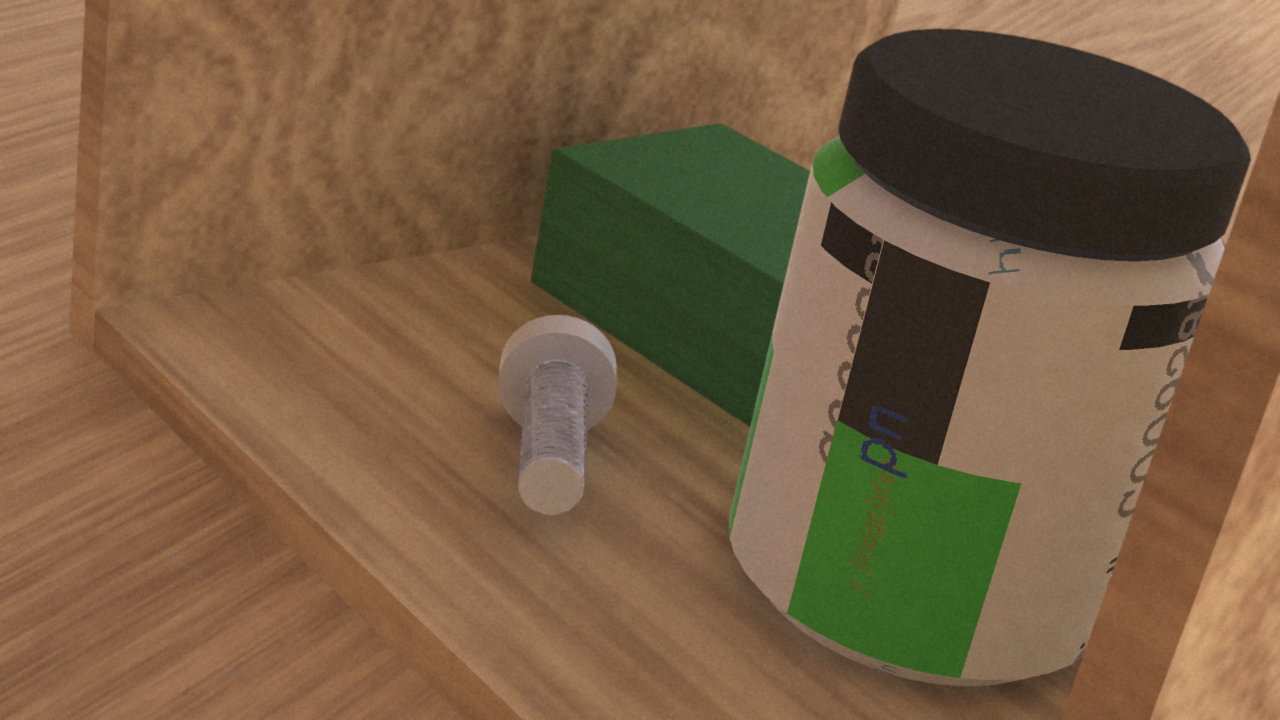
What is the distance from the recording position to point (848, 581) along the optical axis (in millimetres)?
313

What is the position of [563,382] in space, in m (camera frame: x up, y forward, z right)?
(-0.004, 0.359, -0.014)

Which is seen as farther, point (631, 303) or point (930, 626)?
point (631, 303)

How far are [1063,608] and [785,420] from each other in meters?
0.06

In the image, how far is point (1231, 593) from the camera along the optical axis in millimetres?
202

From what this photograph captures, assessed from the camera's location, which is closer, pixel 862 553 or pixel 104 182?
pixel 862 553

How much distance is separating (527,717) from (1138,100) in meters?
0.14

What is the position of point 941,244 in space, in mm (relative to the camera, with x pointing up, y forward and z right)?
(17, 288, 45)

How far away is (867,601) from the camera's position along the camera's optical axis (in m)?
0.31

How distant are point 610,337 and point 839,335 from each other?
4.77 inches

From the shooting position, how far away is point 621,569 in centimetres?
33.7

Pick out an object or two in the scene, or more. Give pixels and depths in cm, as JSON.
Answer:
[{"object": "jar", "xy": [978, 350], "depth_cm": 28.9}]

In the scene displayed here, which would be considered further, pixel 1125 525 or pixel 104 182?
pixel 104 182

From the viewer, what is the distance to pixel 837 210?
300 millimetres

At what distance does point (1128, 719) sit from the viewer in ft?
0.68

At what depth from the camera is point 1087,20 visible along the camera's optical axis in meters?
0.77

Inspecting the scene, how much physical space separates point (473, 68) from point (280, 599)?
144 millimetres

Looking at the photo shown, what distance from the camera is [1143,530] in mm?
200
